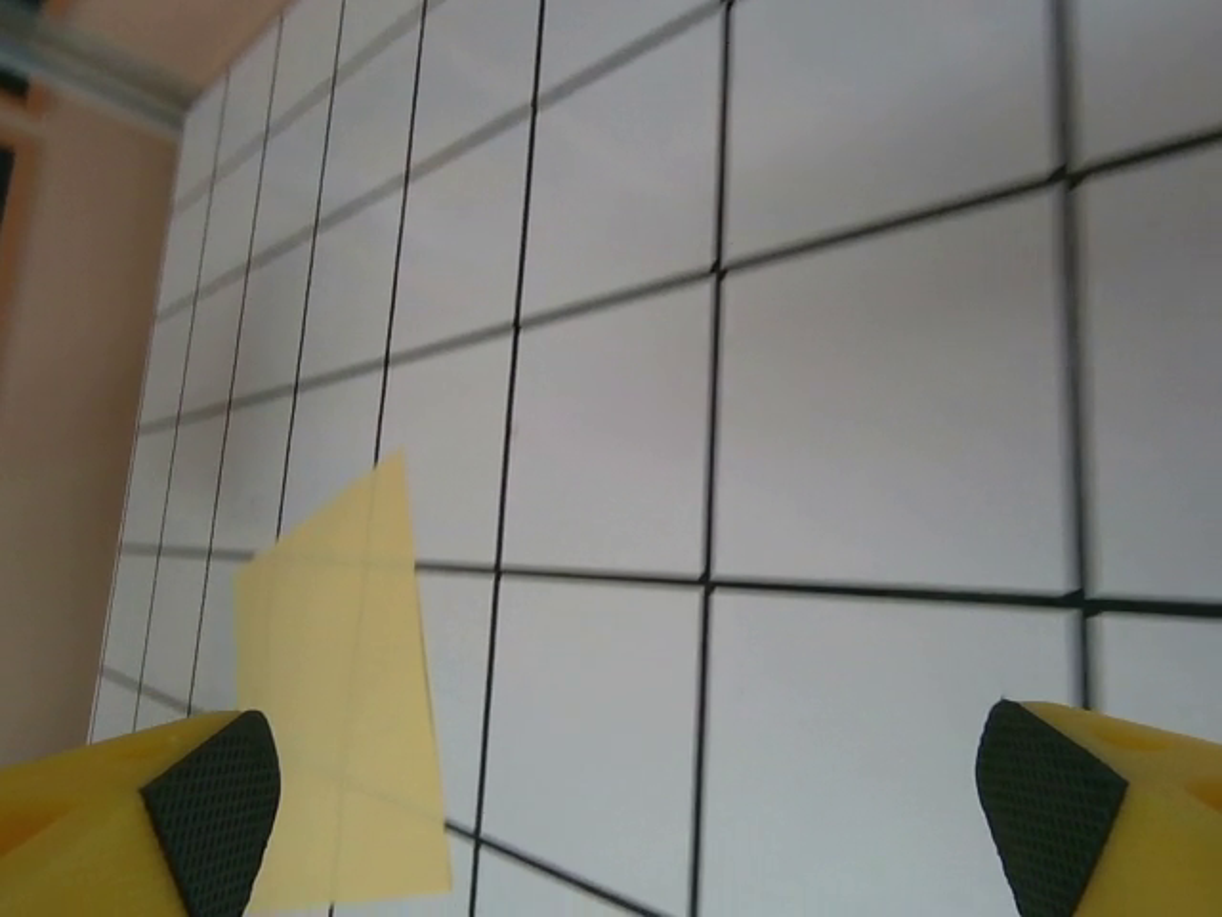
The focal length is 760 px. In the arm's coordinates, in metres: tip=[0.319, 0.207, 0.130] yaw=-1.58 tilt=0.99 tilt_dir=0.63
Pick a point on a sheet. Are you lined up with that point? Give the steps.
Sheet: pixel (342, 728)
Going straight down, the gripper lands at: (962, 706)
Offset right in the picture ≈ -0.285 m
Offset up in the picture ≈ -0.014 m
Picture right, in the arm's axes = (cos(yaw), sin(yaw)) = (cos(-1.58), sin(-1.58)) = (-0.009, -1.000)
Picture up, in the arm's axes = (-sin(yaw), cos(yaw)) = (1.000, -0.009)
Move = offset right × picture right + offset up × picture up = -0.285 × (-0.009, -1.000) + (-0.014) × (1.000, -0.009) = (-0.011, 0.285) m
Goal = tip + move = (0.319, 0.207) + (-0.011, 0.285) = (0.308, 0.492) m
Distance to move = √((-0.011)² + 0.285²) = 0.285 m
Lined up (within 0.02 m)? 0.285 ≥ 0.02, so no
